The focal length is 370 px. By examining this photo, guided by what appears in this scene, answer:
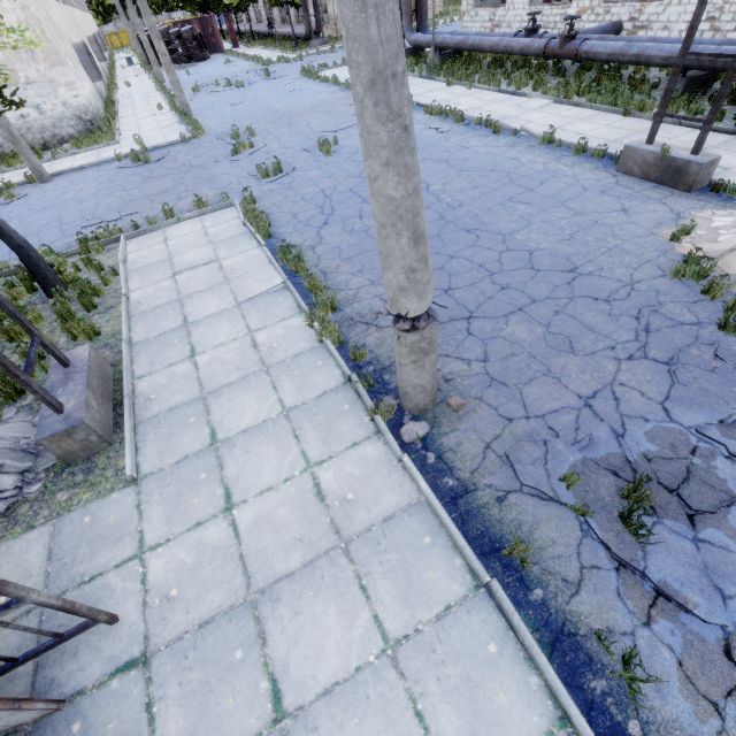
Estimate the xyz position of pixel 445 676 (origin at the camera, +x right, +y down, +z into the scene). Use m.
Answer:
(0.64, 2.54, 3.03)

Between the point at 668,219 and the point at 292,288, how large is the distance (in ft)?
24.5

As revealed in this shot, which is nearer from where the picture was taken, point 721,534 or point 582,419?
point 721,534

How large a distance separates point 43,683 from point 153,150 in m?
18.8

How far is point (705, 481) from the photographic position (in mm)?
3777

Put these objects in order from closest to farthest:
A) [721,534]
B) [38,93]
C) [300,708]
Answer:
1. [300,708]
2. [721,534]
3. [38,93]

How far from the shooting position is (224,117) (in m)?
18.6

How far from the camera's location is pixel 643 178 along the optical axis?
27.7 feet

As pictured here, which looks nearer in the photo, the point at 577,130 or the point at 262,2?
the point at 577,130

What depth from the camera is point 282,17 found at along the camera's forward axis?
45.6 m

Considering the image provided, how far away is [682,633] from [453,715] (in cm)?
200

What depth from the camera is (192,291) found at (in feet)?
25.1

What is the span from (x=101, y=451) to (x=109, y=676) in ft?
9.05

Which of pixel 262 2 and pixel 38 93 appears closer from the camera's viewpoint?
pixel 38 93

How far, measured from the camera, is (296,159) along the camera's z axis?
12.7 meters

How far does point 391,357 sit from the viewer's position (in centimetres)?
561

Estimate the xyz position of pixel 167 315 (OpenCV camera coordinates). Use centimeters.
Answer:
(-390, -102, 715)

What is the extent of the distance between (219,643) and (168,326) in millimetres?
5394

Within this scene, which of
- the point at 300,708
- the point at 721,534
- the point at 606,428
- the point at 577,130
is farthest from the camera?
the point at 577,130

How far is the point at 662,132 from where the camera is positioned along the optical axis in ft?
33.4

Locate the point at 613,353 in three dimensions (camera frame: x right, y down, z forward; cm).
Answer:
(341, -20, 511)

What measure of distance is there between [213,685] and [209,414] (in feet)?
10.2

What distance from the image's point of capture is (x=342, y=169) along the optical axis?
449 inches
